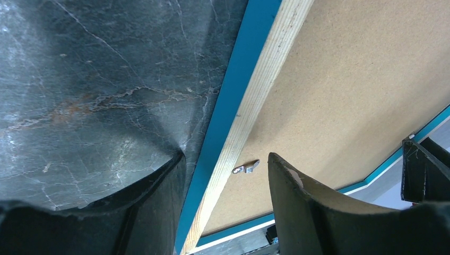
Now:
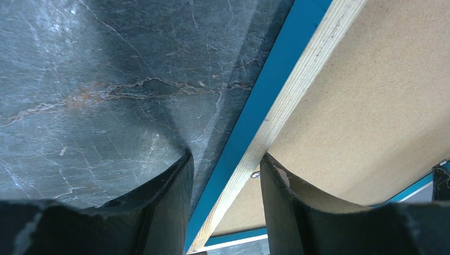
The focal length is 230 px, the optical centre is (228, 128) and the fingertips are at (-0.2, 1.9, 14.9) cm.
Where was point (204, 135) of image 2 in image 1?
[192, 139]
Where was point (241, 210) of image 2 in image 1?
[228, 206]
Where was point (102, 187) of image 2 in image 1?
[88, 201]
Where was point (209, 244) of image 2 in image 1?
[200, 244]
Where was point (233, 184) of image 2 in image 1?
[216, 182]
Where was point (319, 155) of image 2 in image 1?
[296, 143]
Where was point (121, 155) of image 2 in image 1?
[109, 166]
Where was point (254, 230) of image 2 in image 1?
[244, 223]
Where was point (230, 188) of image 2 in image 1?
[212, 186]
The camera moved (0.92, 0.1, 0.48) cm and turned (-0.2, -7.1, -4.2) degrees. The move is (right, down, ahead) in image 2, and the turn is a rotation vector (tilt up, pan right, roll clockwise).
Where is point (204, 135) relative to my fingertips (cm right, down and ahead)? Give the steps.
Same point in image 1: (192, 139)
Lens distortion: small
Without the rotation = (192, 139) rotated by (0.2, 7.1, 4.2) degrees = (220, 136)
Parallax in x = 220 - 204 = 16 px
Pixels from centre = 220 - 228 = -8 px
Depth = (focal length · move right - pixels from centre · move ahead) / parallax = (230 · 0.92 - (-8) · 0.48) / 16 = (211.6 - (-3.84)) / 16 = 215.44 / 16 = 13.5 cm
Right of the camera = (x - centre x) · depth / focal length = (204 - 228) · 13.5 / 230 = -1.4 cm
Down from the camera = (y - centre y) · depth / focal length = (135 - 128) · 13.5 / 230 = 0.4 cm
From the fingertips = (right, down, depth) - fingertips = (-1.4, 0.4, 13.5) - (-0.2, 1.9, 14.9) = (-1.2, -1.5, -1.4) cm
Would the fingertips close on that exact spot? no
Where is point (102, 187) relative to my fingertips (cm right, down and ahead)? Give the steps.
Same point in image 1: (88, 201)
Lens distortion: small
Without the rotation = (88, 201) rotated by (0.2, 7.1, 4.2) degrees = (120, 187)
Parallax in x = 120 - 102 = 18 px
Pixels from centre = 120 - 228 = -108 px
Depth = (focal length · move right - pixels from centre · move ahead) / parallax = (230 · 0.92 - (-108) · 0.48) / 18 = (211.6 - (-51.84)) / 18 = 263.44 / 18 = 14.6 cm
Right of the camera = (x - centre x) · depth / focal length = (102 - 228) · 14.6 / 230 = -8.0 cm
Down from the camera = (y - centre y) · depth / focal length = (187 - 128) · 14.6 / 230 = 3.7 cm
From the fingertips = (right, down, depth) - fingertips = (-8.0, 3.7, 14.6) - (-0.2, 1.9, 14.9) = (-7.8, 1.8, -0.3) cm
Would the fingertips close on that exact spot? no
